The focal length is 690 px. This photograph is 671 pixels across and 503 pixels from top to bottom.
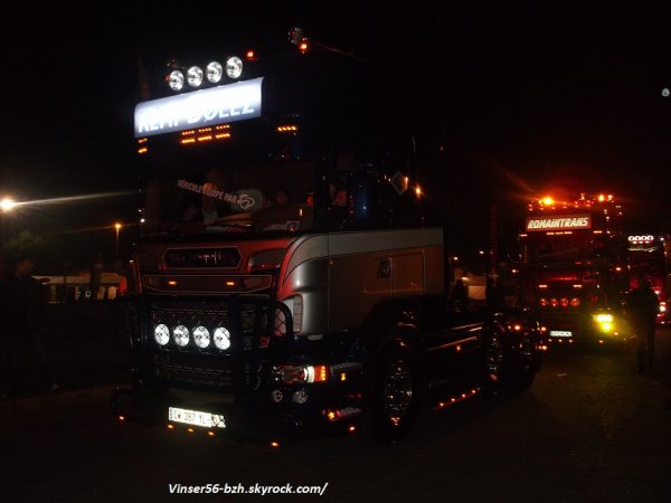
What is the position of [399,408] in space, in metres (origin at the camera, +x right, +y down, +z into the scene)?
(0.65, 1.59, 7.04)

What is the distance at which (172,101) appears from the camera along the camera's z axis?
699 cm

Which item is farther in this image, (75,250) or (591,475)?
(75,250)

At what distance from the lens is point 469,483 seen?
5.83 meters

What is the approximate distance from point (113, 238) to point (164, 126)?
1435 inches

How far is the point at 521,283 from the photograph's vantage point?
1507 cm

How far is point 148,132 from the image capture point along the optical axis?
708cm

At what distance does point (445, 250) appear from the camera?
7789mm

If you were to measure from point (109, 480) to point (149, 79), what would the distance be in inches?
164

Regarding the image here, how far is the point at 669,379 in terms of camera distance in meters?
11.2

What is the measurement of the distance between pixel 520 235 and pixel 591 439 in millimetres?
8710

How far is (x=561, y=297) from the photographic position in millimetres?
14359

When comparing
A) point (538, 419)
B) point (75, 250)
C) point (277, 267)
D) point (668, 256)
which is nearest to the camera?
point (277, 267)

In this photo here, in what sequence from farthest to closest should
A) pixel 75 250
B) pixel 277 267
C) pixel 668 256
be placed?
pixel 75 250 → pixel 668 256 → pixel 277 267

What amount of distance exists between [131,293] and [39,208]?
34918 mm

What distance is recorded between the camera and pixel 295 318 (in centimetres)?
592

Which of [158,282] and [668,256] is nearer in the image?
[158,282]

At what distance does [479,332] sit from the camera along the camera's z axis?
29.0ft

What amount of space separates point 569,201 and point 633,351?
3.58 meters

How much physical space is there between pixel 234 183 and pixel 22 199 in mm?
31633

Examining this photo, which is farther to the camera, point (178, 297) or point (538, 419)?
point (538, 419)

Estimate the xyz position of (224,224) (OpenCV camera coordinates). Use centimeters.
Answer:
(-103, -25, 646)

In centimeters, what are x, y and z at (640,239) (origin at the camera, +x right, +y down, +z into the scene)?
(954, -37, 2173)
